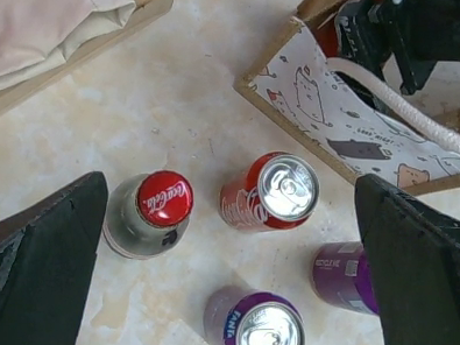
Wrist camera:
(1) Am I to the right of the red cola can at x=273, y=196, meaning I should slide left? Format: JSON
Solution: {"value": false}
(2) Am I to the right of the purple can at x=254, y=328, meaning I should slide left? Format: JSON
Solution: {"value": false}
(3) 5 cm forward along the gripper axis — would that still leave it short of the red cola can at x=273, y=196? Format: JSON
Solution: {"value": true}
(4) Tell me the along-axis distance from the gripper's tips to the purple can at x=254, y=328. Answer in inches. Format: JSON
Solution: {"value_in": 0.9}
